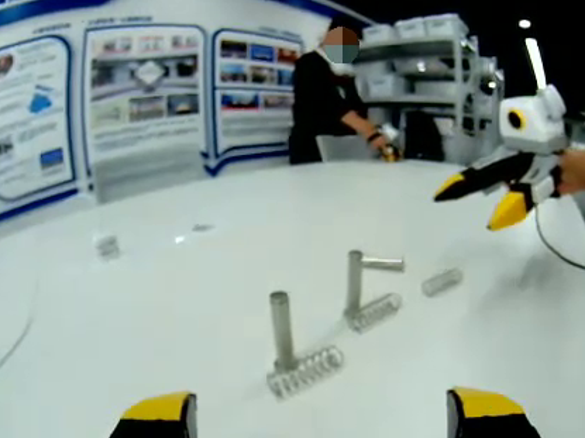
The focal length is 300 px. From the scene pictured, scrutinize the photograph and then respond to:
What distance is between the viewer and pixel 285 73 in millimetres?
2562

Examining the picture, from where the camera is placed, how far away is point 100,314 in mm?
251

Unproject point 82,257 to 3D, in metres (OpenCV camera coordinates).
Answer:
(-0.353, 0.051, 0.408)

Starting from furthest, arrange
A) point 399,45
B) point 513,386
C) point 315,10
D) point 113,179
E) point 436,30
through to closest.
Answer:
point 315,10 > point 399,45 > point 436,30 > point 113,179 > point 513,386

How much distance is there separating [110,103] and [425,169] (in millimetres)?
1966

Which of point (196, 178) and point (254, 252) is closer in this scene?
point (254, 252)

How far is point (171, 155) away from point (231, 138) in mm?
1407

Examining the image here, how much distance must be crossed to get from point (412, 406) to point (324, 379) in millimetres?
60

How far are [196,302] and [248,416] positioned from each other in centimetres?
14.8

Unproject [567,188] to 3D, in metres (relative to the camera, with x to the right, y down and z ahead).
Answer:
(0.332, -0.052, 0.250)

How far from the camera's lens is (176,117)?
6.634 ft

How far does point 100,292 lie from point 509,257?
53.5cm

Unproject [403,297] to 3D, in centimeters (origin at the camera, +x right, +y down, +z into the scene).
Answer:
(10.6, 7.4, 26.5)

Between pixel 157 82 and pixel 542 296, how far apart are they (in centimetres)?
231.8

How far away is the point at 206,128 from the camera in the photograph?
220.4cm

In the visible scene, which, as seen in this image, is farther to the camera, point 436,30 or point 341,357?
point 436,30

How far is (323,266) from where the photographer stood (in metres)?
0.341

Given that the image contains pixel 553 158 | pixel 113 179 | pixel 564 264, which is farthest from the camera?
pixel 113 179

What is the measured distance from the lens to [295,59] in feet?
8.497

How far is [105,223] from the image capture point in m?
0.611

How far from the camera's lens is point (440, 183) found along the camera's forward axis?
889mm

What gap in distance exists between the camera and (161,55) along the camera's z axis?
1811 mm

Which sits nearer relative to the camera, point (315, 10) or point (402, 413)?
point (402, 413)
